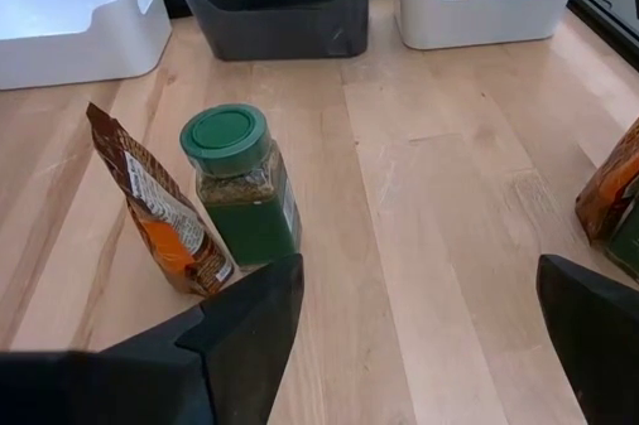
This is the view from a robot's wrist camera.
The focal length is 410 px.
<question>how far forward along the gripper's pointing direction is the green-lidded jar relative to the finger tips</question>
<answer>111mm</answer>
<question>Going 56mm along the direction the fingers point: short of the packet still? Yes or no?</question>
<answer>Yes</answer>
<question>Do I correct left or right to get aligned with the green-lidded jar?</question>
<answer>Left</answer>
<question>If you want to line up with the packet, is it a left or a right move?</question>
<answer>Left</answer>
